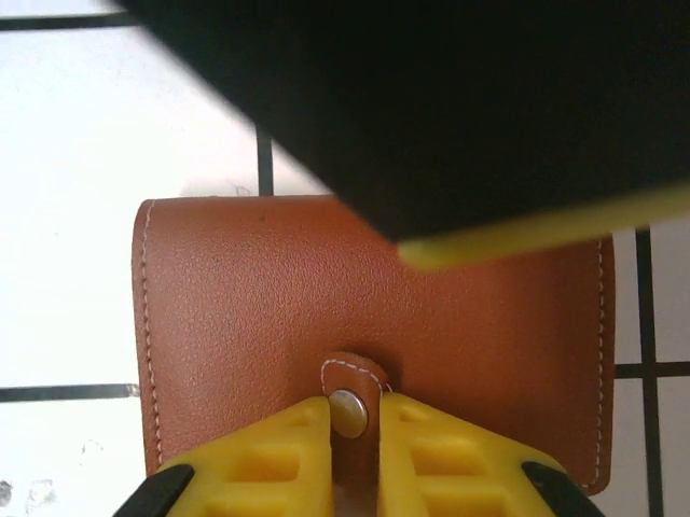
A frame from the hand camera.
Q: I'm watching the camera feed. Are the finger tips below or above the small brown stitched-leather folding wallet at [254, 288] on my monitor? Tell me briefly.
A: The finger tips appear below the small brown stitched-leather folding wallet at [254, 288] in the frame.
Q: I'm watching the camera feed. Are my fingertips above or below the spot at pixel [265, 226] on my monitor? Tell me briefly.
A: The fingertips appear below the spot at pixel [265, 226] in the picture.
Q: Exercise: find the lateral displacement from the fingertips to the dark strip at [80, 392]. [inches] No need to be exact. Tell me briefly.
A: About 3 inches left, I think.
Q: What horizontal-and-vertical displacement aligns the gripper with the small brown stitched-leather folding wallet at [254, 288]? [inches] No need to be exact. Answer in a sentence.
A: You'd go 1 inch left and 1 inch up.
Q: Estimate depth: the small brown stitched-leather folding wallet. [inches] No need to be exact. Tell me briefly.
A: Roughly 4 inches.
